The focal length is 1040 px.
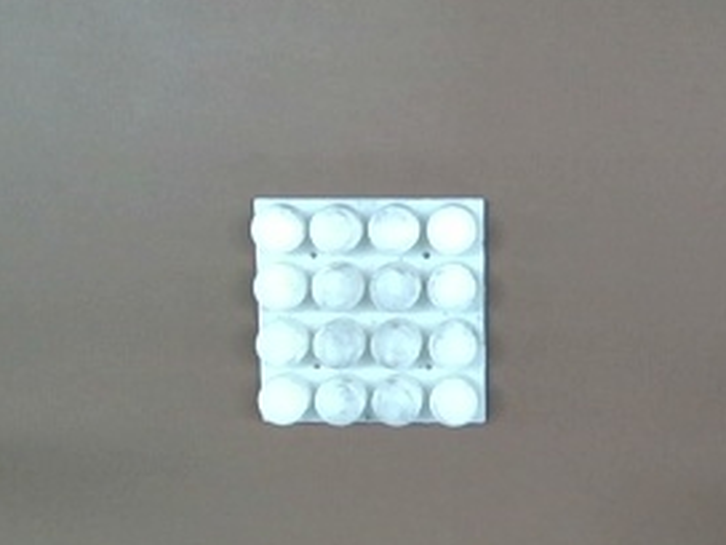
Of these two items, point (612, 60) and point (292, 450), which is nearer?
point (612, 60)

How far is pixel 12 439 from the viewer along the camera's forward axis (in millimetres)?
640

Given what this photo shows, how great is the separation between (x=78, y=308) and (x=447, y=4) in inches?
10.66

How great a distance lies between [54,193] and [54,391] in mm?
114

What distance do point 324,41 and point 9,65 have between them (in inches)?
6.98

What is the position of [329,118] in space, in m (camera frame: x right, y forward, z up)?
(-0.016, 0.580, 0.084)

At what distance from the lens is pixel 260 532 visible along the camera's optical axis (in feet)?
2.028

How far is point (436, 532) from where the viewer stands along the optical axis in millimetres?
597

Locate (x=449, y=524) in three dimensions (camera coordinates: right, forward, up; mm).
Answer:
(51, 595, -146)

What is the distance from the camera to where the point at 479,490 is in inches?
23.21

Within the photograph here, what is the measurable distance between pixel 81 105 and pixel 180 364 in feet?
0.507

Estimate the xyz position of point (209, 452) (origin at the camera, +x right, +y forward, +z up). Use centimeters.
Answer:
(-8.6, 61.8, -10.4)

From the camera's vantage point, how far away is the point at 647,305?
557 millimetres

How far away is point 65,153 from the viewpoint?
0.611 meters

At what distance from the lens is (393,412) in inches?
22.91

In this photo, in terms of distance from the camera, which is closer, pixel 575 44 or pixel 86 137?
pixel 575 44

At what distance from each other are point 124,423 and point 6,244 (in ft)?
0.397

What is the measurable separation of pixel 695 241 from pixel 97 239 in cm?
33.6

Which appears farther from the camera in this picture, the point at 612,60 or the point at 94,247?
the point at 94,247

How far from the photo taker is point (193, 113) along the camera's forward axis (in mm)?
595

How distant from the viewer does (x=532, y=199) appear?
56.3cm
